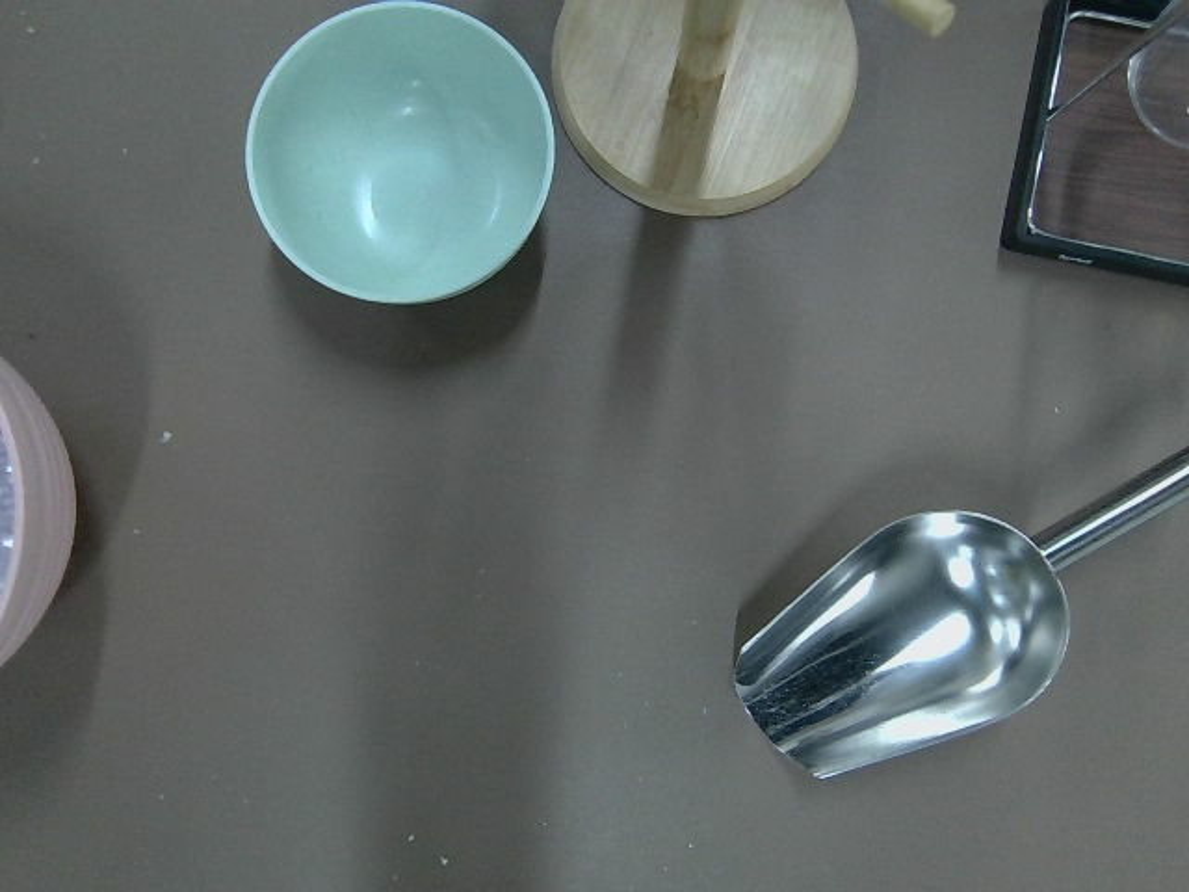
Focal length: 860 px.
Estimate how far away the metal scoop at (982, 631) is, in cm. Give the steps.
True span ≈ 9.2 cm
Edges: (942, 512), (1011, 714)
Span in pixels = √((1011 - 942)² + (714 - 512)²) = 213 px
Distance from the camera = focal length · true span / span in pixels = 860 · 9.2 / 213 = 37.1 cm
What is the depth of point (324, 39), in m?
0.376
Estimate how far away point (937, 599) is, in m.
0.389
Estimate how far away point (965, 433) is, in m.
0.415
